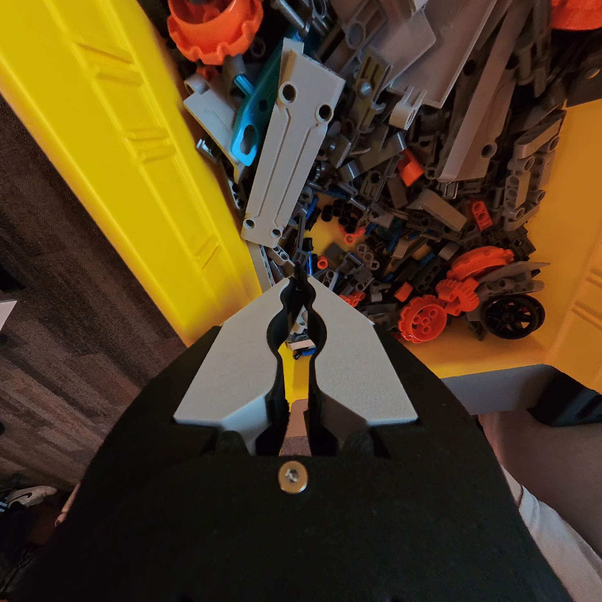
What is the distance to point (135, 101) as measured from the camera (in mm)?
91

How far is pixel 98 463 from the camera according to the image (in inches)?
2.22

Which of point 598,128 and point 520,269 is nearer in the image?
point 598,128

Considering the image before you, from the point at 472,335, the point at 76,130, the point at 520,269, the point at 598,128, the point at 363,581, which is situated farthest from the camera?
the point at 472,335

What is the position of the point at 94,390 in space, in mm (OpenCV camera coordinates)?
(-1158, 501, 1419)

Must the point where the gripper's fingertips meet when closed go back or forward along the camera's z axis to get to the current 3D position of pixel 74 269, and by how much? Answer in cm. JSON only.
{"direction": "forward", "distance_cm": 82.5}

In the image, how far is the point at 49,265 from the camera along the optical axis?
3.170 ft

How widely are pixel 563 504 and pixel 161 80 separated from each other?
18.49 inches

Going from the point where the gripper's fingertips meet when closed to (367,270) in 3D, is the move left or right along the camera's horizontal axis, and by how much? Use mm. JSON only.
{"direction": "right", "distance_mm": 49}

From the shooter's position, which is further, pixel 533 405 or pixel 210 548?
pixel 533 405

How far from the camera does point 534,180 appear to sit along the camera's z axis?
144mm

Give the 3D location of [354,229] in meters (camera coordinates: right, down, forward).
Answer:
(0.036, -0.048, 0.168)

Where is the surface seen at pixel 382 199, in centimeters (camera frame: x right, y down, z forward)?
(5.0, -6.2, 15.5)

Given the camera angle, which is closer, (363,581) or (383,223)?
(363,581)

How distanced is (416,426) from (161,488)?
58 millimetres

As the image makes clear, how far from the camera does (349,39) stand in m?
0.097

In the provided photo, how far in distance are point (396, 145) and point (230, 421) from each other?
0.431ft

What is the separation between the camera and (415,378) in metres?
0.075

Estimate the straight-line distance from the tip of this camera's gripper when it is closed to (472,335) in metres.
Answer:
0.152

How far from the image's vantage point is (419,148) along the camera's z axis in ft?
0.427

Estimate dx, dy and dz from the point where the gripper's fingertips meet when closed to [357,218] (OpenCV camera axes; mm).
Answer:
(39, -41, 18)

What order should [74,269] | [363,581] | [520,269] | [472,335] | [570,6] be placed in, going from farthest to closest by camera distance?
[74,269] → [472,335] → [520,269] → [570,6] → [363,581]

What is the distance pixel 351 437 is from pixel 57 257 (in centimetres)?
129.9

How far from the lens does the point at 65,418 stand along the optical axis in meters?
1.586

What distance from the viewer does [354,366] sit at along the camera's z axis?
0.079 meters

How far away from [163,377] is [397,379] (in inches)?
2.75

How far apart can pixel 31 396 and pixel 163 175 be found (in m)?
2.101
